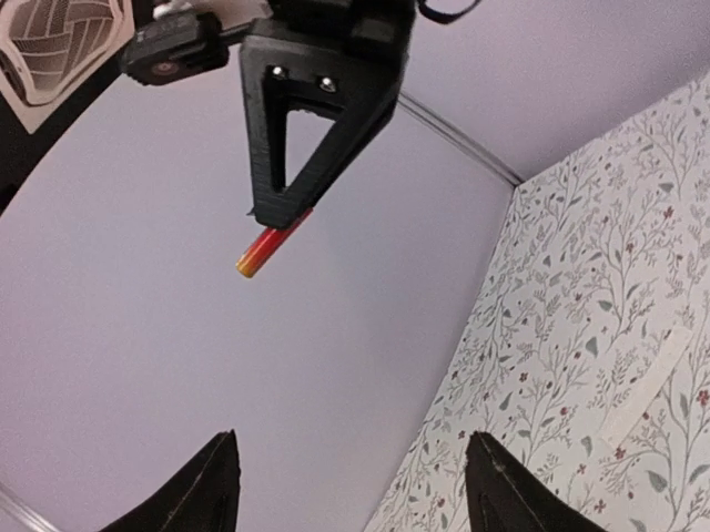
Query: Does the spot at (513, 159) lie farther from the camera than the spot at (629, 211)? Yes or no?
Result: Yes.
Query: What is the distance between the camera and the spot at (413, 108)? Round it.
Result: 87 cm.
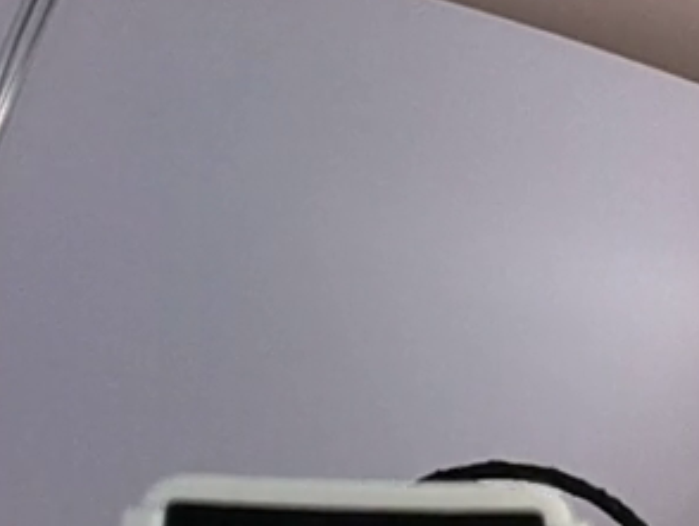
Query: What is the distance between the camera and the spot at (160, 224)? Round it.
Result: 86 cm.
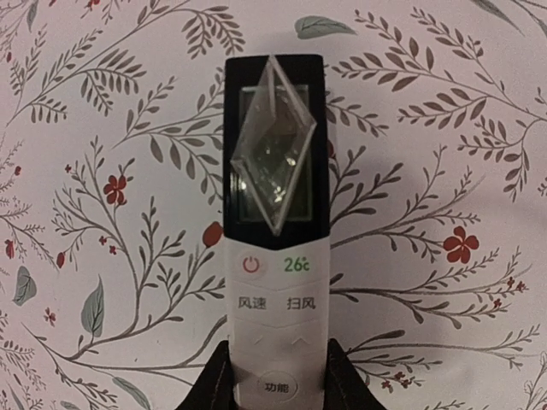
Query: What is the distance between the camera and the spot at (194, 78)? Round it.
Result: 11 cm.
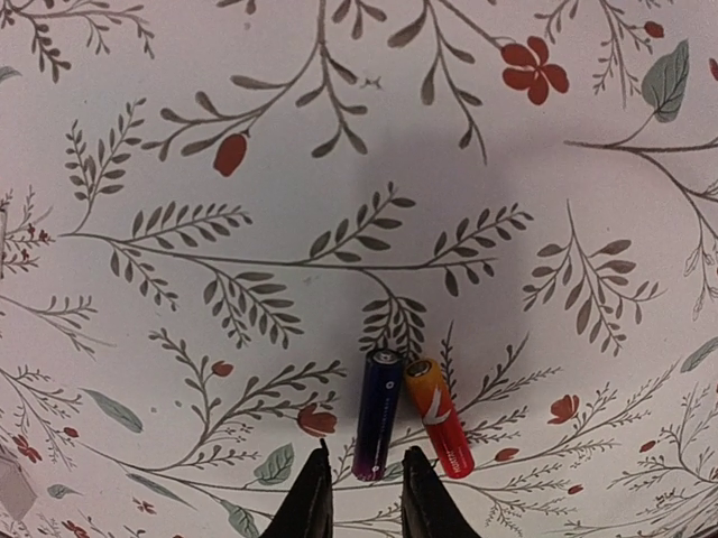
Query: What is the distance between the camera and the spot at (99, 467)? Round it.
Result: 12 cm.
